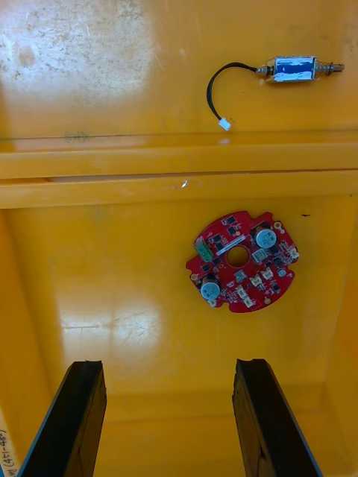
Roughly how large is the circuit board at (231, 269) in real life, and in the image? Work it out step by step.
True span: about 8.9 cm
Edge pixels: (199, 291), (287, 232)
Span in pixels = sqrt((287 - 199)^2 + (291 - 232)^2) = 106 px
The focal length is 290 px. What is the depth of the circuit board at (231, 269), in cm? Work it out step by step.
Distance = focal length * true span / span in pixels = 290 * 8.9 / 106 = 24.3 cm
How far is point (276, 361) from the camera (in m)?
0.306
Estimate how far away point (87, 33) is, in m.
0.201
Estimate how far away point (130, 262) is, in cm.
26.1
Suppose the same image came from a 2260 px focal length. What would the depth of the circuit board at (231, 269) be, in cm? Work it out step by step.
Distance = focal length * true span / span in pixels = 2260 * 8.9 / 106 = 189.8 cm
